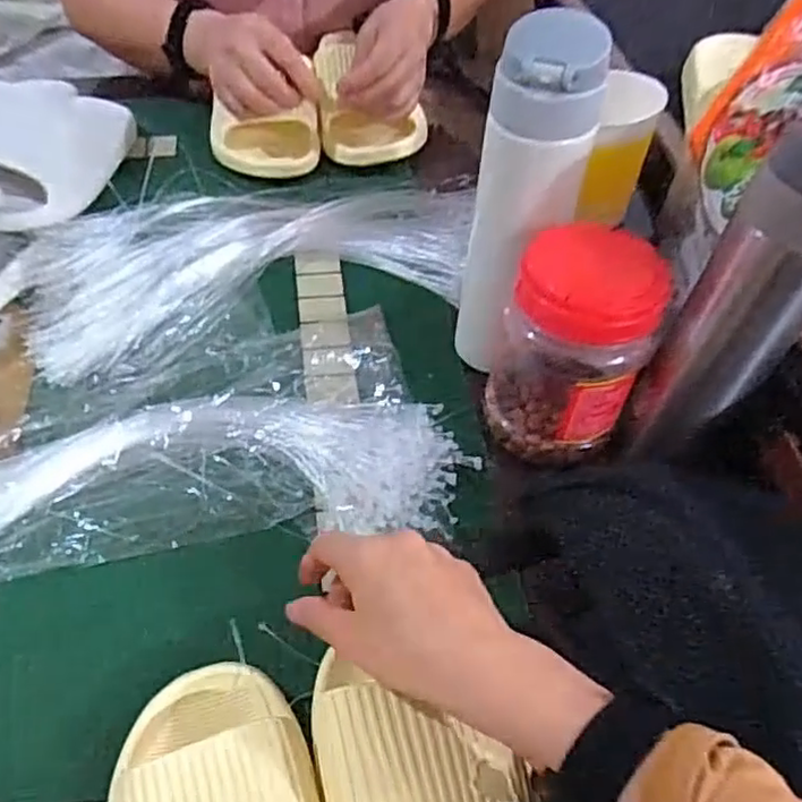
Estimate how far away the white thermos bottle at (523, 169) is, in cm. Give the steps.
Endpoints: (549, 9), (486, 372)
True size ≈ 23.7 cm
Size in the image = √((549 − 486)² + (372 − 9)²) = 368 px
Focal length ≈ 730 px
Distance = focal length × true size ÷ size in the image = 730 × 23.7 ÷ 368 = 47.0 cm
